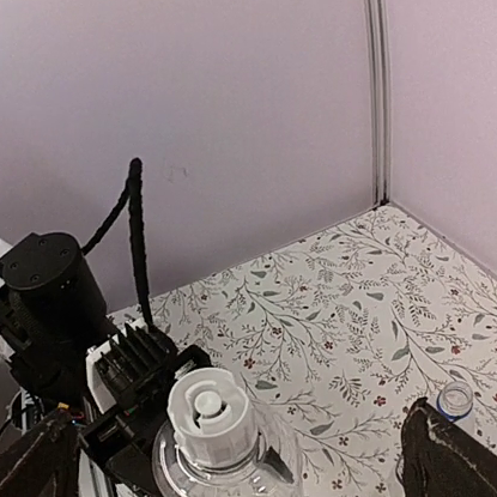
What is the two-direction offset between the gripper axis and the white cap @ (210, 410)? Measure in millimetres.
In the end effector's frame, pointing the fingers straight at the white cap @ (210, 410) calls for a shift of 10 mm left and 28 mm down.
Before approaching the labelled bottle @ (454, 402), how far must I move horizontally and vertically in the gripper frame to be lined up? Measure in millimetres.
Move the gripper 168 mm right and 150 mm down.
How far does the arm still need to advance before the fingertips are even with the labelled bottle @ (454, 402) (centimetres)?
The labelled bottle @ (454, 402): 11.4 cm.
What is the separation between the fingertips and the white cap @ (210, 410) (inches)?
About 1.6 in straight-line.
